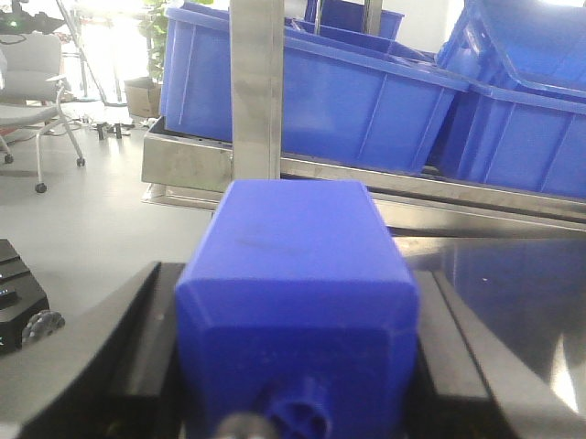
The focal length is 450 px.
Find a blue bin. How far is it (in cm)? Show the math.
Location: (298, 296)
Endpoints: (177, 309), (417, 309)
Span in the image = 417 - 177 = 240 px
True span ~ 4.0 cm
Depth = focal length * true span / span in the image = 450 * 4.0 / 240 = 7.5 cm
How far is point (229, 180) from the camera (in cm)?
63.1
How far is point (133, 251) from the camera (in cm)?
203.1
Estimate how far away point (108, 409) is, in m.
0.073
